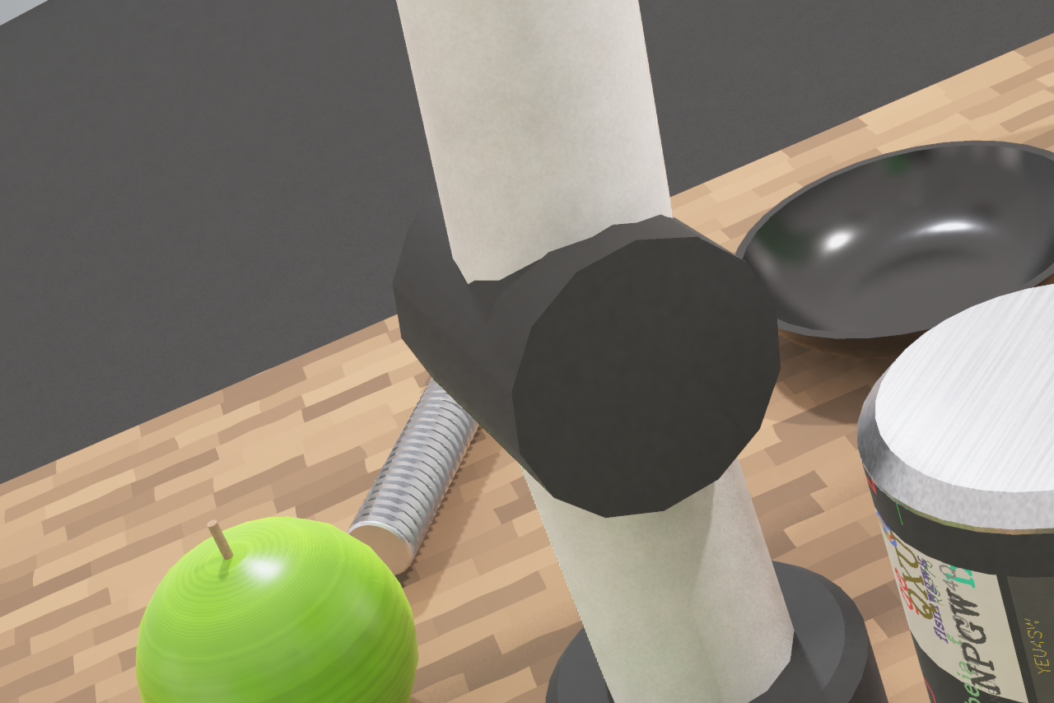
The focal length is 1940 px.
how far away is the bowl near (905, 244) from the camera in this shot
(Unit: m) Format: JSON
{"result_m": 0.60}
Tell me which of point (87, 254) and point (981, 154) is more distant from the lens. Format: JSON
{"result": "point (87, 254)"}
Who is nearer to the camera, point (213, 339) or point (599, 616)? Format: JSON
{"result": "point (599, 616)"}
What's the range from the camera to point (813, 231) in m? Format: JSON
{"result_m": 0.60}
distance camera point (95, 319)
(Unit: m) Format: JSON
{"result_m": 2.53}
Is point (37, 263) less than 6 m from the camera? Format: JSON
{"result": true}
